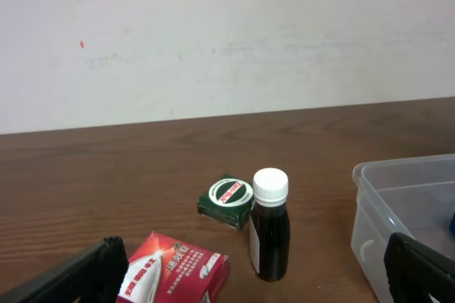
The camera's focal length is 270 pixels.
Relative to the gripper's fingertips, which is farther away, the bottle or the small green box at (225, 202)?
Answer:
The small green box.
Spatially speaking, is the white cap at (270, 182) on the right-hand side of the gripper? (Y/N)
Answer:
Y.
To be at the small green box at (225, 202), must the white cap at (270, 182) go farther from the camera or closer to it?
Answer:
Farther.
